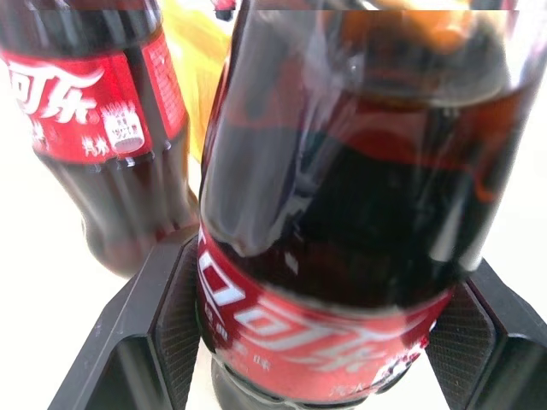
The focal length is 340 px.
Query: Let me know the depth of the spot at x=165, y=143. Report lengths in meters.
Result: About 0.128 m.
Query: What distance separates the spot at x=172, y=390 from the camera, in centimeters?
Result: About 6.5 cm.
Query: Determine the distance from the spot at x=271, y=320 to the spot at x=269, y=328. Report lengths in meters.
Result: About 0.002 m.
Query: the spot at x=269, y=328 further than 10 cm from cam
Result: No.
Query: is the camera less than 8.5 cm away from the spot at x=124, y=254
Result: No.
